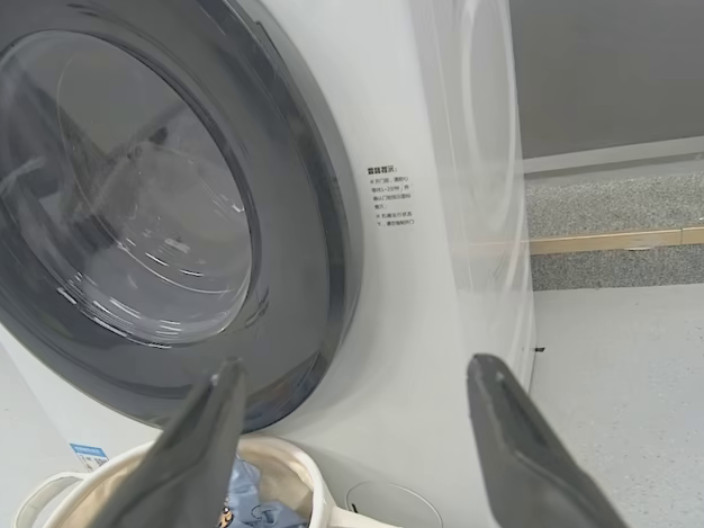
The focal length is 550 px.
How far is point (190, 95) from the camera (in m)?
0.405
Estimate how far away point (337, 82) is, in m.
0.390
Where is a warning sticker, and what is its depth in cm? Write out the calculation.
Position in the image: (393, 213)
Opposite edges: (387, 164), (395, 225)
Apparent span = √((395 − 387)² + (225 − 164)²) = 62 px
Real span ≈ 4.7 cm
Depth = focal length × real span / apparent span = 550 × 4.7 / 62 = 41.7 cm
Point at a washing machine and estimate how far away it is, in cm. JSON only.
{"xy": [178, 78], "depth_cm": 40.2}
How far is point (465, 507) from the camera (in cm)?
56.6
